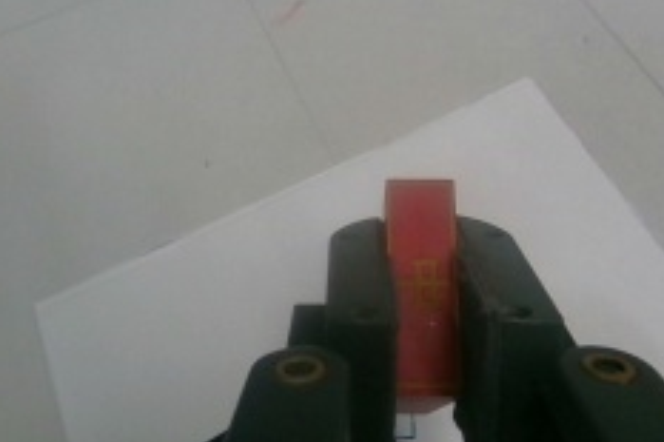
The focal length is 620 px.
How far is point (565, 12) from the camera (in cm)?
18.7
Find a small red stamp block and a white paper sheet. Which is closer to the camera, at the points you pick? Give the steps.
Small red stamp block: at (420, 283), depth ≈ 9.4 cm
White paper sheet: at (186, 323), depth ≈ 15.6 cm
Depths: 9.4 < 15.6
Closer to the camera: small red stamp block
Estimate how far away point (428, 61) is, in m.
0.184
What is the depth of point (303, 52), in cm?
19.0
